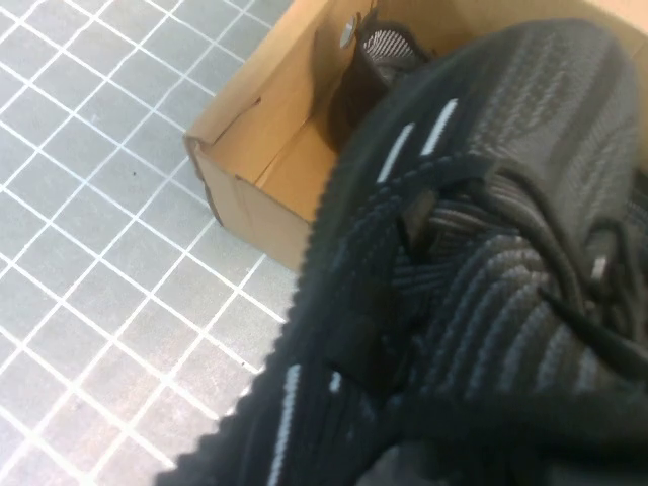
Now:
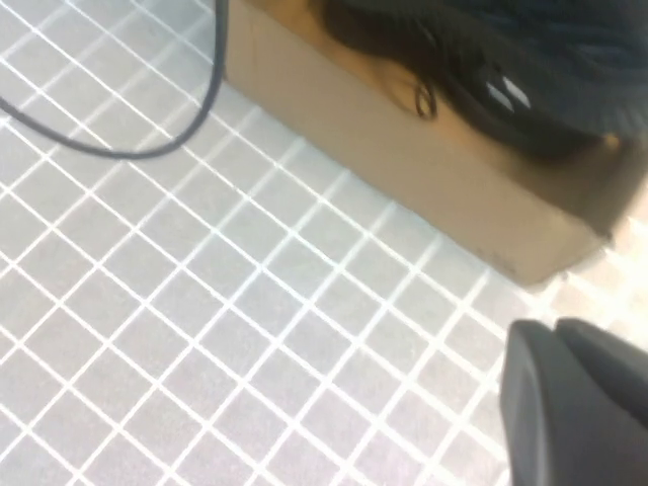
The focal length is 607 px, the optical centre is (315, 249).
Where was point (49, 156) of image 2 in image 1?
[26, 344]
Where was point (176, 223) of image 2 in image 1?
[176, 416]
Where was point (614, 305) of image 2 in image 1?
out of view
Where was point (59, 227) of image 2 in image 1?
[40, 435]
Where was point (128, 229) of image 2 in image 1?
[119, 430]
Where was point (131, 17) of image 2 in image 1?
[113, 160]
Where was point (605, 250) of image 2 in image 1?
out of view
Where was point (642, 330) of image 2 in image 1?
out of view
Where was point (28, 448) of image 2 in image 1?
out of view
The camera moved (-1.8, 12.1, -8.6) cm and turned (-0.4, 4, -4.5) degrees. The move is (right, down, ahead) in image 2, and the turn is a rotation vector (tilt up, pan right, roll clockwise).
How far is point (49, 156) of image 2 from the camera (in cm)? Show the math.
Same point in image 1: (26, 344)
Lens distortion: small
Without the rotation = (26, 344) rotated by (0.4, -4, 4.5) degrees = (-34, 318)
Shift in y = 318 - 156 = 162 px
Pixels from centre = 318 - 249 = 69 px
Depth = (focal length * move down - pixels from centre * move ahead) / shift = (607 * 12.1 - 69 * (-8.6)) / 162 = (7344.7 - (-593.4)) / 162 = 7938.1 / 162 = 49.0 cm
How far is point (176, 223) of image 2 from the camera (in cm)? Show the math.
Same point in image 1: (176, 416)
Lens distortion: small
Without the rotation = (176, 416) rotated by (0.4, -4, 4.5) degrees = (118, 401)
Shift in y = 401 - 223 = 178 px
Pixels from centre = 401 - 249 = 152 px
Depth = (focal length * move down - pixels from centre * move ahead) / shift = (607 * 12.1 - 152 * (-8.6)) / 178 = (7344.7 - (-1307.2)) / 178 = 8651.9 / 178 = 48.6 cm
